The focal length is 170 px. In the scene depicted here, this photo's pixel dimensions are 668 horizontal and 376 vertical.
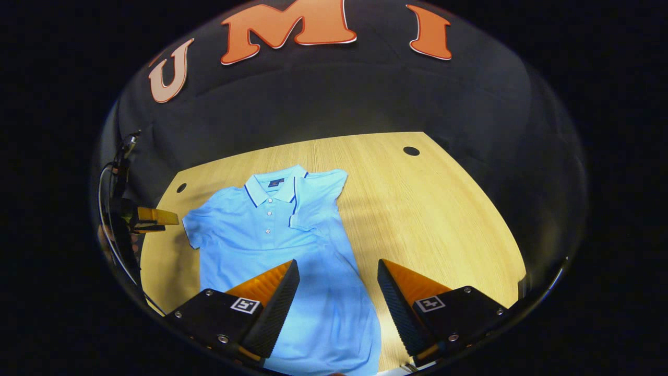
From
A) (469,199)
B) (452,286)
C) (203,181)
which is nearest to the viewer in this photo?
(452,286)

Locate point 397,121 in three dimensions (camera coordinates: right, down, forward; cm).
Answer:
(21.1, -26.9, 48.5)

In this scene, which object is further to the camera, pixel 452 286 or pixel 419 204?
pixel 419 204

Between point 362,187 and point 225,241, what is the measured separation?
321 millimetres

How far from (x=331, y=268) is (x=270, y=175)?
0.30m

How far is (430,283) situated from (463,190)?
1.154 feet

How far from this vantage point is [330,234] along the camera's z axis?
270 mm

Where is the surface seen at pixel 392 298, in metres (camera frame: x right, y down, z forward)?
(0.039, 0.083, 0.088)

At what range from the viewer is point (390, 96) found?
39.3cm

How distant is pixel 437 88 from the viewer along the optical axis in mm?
343

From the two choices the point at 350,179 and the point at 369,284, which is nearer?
the point at 369,284

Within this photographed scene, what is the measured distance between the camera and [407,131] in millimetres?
529

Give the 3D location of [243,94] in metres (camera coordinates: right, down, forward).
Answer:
(-0.253, -0.307, 0.333)

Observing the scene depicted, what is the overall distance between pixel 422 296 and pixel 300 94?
0.50 meters

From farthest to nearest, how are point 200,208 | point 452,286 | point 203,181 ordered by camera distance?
1. point 203,181
2. point 200,208
3. point 452,286

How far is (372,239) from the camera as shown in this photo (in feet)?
0.87

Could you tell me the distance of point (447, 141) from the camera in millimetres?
520

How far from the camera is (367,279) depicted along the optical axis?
8.50 inches

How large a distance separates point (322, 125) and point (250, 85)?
0.865ft

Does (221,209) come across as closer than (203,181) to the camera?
Yes

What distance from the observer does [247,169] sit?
1.479 feet

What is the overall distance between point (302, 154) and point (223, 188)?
0.26m

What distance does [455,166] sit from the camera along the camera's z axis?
0.39m
